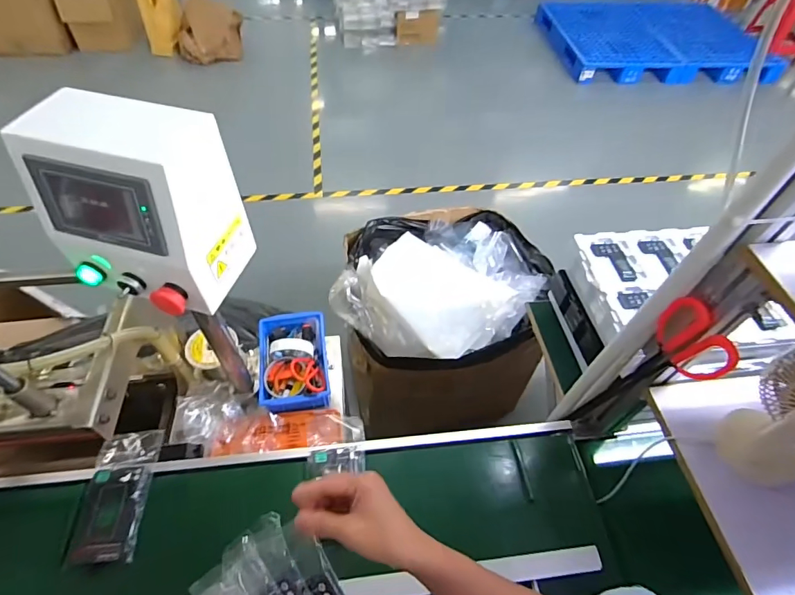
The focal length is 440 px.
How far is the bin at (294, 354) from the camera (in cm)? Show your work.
Edge pixels: (293, 313), (293, 411)
Actual span ≈ 20.5 cm
Span in the image = 411 - 313 = 98 px
Distance = focal length · actual span / span in the image = 440 · 20.5 / 98 = 92.0 cm
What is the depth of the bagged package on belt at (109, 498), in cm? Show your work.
Edge pixels: (132, 433), (97, 564)
Actual span ≈ 21.6 cm
Span in the image = √((132 - 97)² + (564 - 433)²) = 136 px
Distance = focal length · actual span / span in the image = 440 · 21.6 / 136 = 69.9 cm
